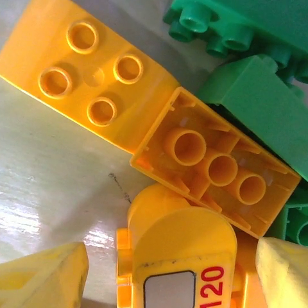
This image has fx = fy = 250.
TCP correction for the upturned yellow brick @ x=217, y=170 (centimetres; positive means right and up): +1.8, +2.5
